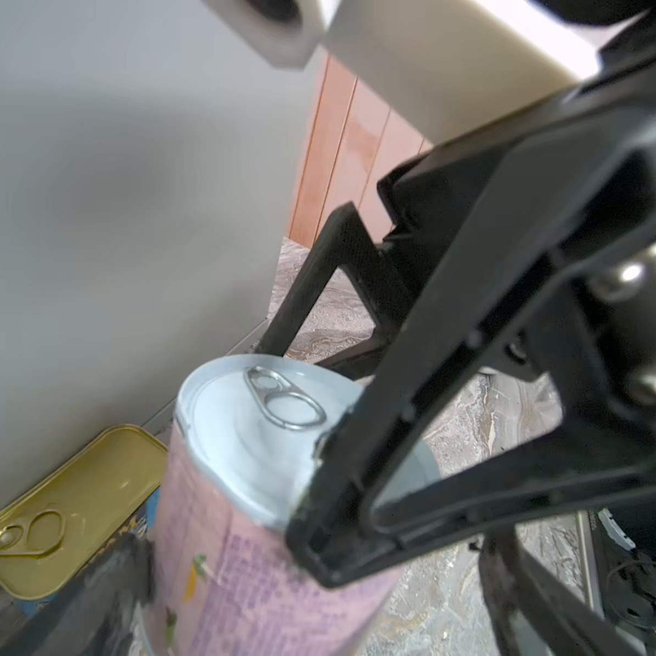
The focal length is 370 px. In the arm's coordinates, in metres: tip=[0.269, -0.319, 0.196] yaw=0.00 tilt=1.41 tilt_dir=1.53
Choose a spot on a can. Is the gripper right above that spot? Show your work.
Can: pixel (256, 406)
Spot straight below the gripper: (306, 551)
Gap right in the picture ~ -0.018 m
Gap up in the picture ~ 0.028 m
Picture right, in the arm's axes = (cos(yaw), sin(yaw)) = (cos(0.00), sin(0.00)) = (1.000, 0.000)
Picture up, in the arm's axes = (-sin(yaw), cos(yaw)) = (0.000, 1.000)
Move = gap right * picture right + gap up * picture up = -0.018 * (1.000, 0.000) + 0.028 * (0.000, 1.000) = (-0.018, 0.028) m
Target = tip + move = (0.269, -0.319) + (-0.018, 0.028) = (0.251, -0.291) m
Length of the move = sqrt((-0.018)**2 + 0.028**2) = 0.033 m
Lined up (within 0.02 m)? 0.033 >= 0.02, so no
